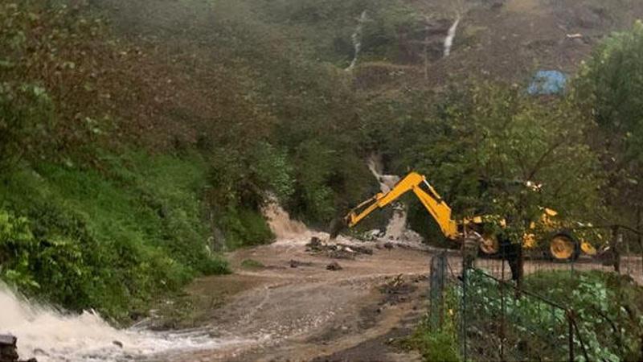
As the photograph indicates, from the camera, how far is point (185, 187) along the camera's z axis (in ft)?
79.6

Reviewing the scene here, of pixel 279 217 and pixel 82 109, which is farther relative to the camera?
pixel 279 217

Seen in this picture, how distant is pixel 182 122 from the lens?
25.9 metres

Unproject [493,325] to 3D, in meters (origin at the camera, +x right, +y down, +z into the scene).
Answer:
(2.07, 1.74, 10.37)

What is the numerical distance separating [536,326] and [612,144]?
20.5 meters

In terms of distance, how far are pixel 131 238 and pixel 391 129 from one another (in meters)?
20.7

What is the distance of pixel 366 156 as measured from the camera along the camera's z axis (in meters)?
38.3

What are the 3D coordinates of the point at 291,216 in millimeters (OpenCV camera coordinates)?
(-1160, 1376, 33062)

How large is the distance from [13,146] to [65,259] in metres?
1.99

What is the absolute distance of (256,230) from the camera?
94.4 feet

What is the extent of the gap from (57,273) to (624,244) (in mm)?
11987

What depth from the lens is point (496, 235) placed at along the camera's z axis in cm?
1773

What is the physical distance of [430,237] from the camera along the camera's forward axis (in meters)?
34.5

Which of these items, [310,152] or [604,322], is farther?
[310,152]

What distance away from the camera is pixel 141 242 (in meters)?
18.1

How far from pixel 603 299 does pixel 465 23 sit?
186 feet

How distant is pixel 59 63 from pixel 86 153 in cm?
323

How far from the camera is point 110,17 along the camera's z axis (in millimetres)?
28484

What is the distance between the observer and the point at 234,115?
27.1 m

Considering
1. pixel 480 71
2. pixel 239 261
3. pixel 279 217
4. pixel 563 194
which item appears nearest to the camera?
pixel 563 194

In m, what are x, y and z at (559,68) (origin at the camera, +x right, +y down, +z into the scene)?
(12.88, -6.06, 46.44)

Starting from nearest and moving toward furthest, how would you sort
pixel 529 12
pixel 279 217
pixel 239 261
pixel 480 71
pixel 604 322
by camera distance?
pixel 604 322, pixel 239 261, pixel 279 217, pixel 480 71, pixel 529 12
